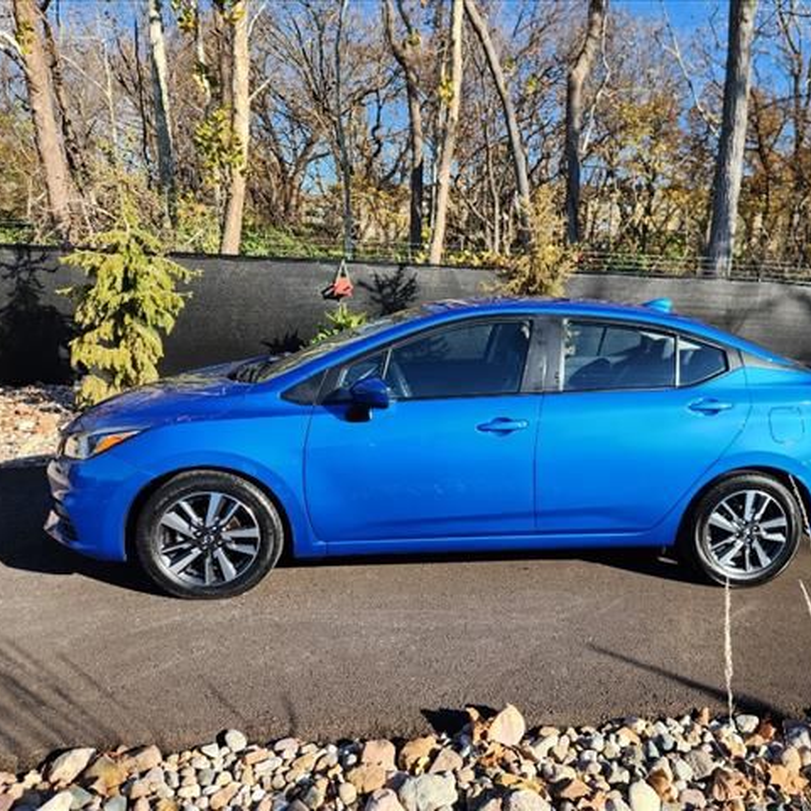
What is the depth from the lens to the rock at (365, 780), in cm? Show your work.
Edge pixels: (347, 778), (387, 778)
True size across the view ≈ 13.0 cm
Size in the image = 387 - 347 = 40 px
Focal length ≈ 750 px
Distance from the camera = focal length · true size / size in the image = 750 · 13.0 / 40 = 243.8 cm
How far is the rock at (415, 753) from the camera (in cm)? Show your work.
Edge pixels: (400, 748), (437, 748)
True size across the view ≈ 12.5 cm
Size in the image = 437 - 400 = 37 px
Distance from the camera = focal length · true size / size in the image = 750 · 12.5 / 37 = 253.4 cm
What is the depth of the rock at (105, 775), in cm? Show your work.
Edge pixels: (121, 761), (96, 792)
True size across the view ≈ 12.8 cm
Size in the image = √((121 - 96)² + (792 - 761)²) = 40 px
Distance from the camera = focal length · true size / size in the image = 750 · 12.8 / 40 = 240.0 cm
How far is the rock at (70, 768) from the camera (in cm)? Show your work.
Edge pixels: (50, 783), (92, 747)
True size across the view ≈ 18.1 cm
Size in the image = √((92 - 50)² + (783 - 747)²) = 55 px
Distance from the camera = focal length · true size / size in the image = 750 · 18.1 / 55 = 246.8 cm
